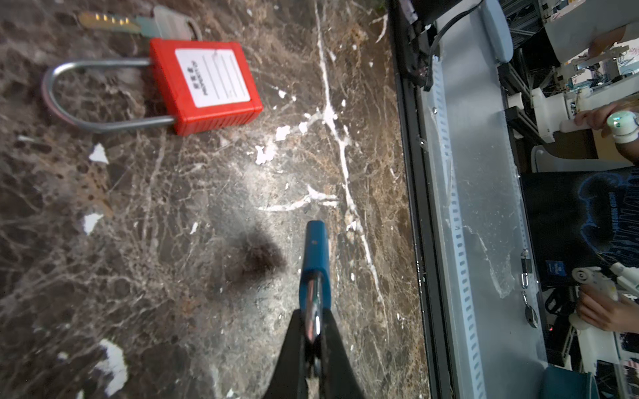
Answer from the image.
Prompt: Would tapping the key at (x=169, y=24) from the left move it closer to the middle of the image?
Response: yes

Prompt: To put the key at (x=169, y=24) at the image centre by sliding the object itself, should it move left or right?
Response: right

